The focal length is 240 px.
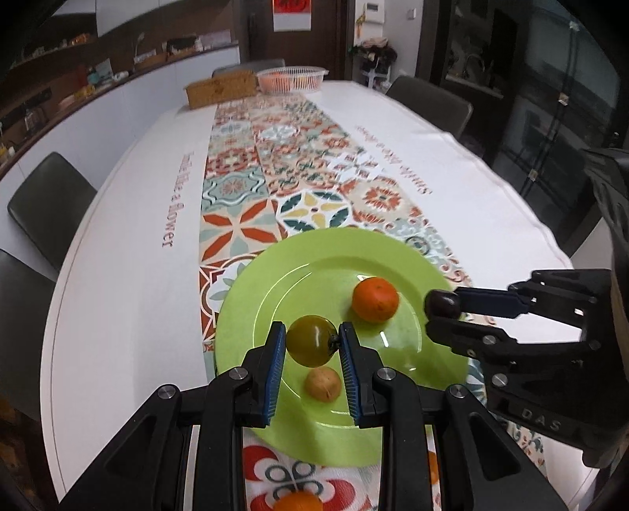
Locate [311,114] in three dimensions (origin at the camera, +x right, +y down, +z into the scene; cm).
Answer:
(-0.2, -39.2, 53.2)

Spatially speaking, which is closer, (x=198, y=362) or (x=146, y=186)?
(x=198, y=362)

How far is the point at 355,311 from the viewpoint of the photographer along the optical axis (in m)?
0.194

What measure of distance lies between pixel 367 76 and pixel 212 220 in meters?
2.029

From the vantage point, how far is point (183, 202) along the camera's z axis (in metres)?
0.319

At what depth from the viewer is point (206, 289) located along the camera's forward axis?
23.2 cm

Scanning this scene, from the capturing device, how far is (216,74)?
780 mm

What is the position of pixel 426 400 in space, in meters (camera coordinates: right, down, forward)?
(0.038, 0.044, 0.064)

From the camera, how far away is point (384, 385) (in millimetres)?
70

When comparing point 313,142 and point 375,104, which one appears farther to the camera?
point 375,104

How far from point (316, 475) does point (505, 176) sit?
1.593 meters

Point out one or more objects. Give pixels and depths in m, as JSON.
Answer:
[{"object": "small tan fruit", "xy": [322, 383], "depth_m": 0.153}, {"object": "yellow-green fruit", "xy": [310, 341], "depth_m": 0.111}, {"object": "patterned runner", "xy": [274, 165], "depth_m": 0.367}, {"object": "green plate", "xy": [251, 314], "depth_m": 0.199}, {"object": "long dining table", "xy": [117, 275], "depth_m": 0.242}]

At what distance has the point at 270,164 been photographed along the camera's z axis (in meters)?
0.372

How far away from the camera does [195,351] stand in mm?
193

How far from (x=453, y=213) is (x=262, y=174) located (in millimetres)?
297

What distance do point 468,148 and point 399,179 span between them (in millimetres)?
1967

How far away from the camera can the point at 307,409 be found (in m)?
0.160
